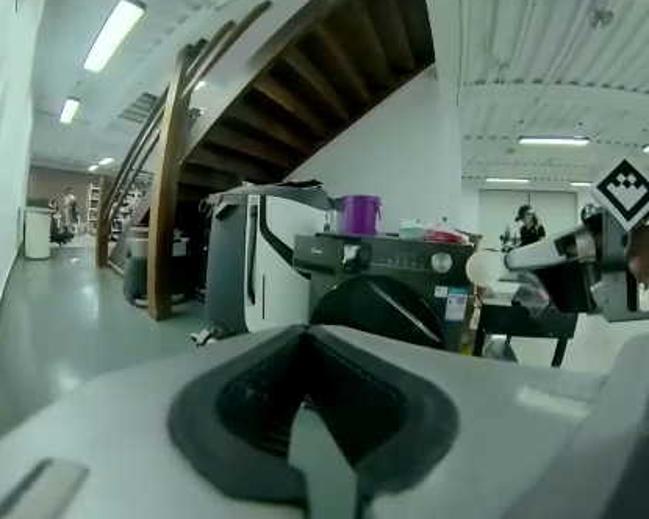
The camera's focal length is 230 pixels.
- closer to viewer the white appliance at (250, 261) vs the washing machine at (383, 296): the washing machine
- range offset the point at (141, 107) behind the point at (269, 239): 1.2 m
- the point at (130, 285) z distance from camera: 1.7 m
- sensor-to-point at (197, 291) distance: 2.2 m
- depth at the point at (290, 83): 1.5 m
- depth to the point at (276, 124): 1.8 m
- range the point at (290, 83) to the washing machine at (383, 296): 1.7 m
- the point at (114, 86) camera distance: 1.8 m
